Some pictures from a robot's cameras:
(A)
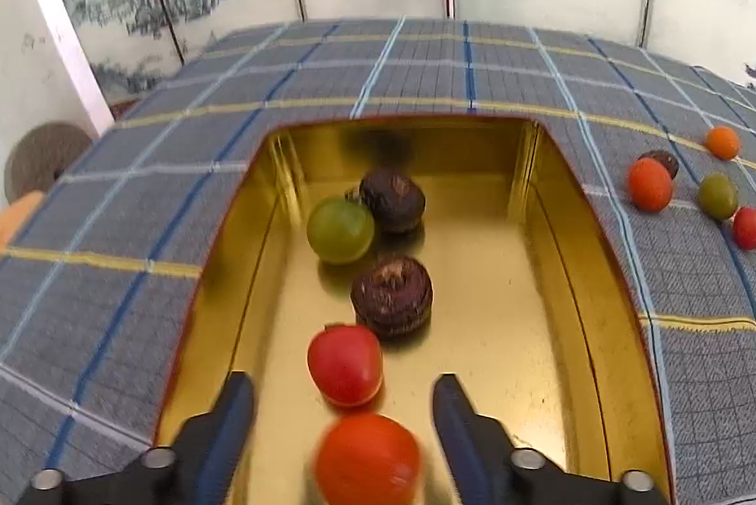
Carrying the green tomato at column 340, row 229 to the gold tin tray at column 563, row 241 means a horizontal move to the right in the frame.
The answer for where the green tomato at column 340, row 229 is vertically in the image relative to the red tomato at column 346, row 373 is up.
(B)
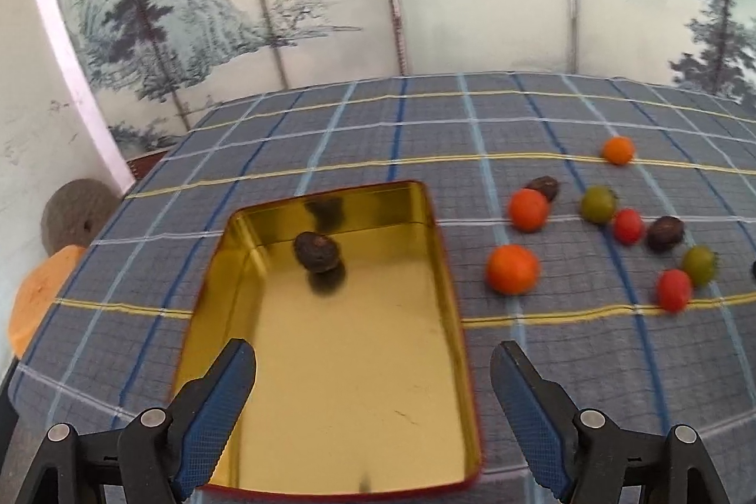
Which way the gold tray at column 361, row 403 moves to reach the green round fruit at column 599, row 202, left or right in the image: right.
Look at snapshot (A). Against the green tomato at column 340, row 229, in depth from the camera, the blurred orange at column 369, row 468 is closer.
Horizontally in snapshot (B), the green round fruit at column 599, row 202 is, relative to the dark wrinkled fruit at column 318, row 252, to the right.
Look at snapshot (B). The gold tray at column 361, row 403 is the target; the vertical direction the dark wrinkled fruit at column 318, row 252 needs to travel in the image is down.
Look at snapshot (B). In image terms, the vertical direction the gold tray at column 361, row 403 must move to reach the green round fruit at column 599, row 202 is up.
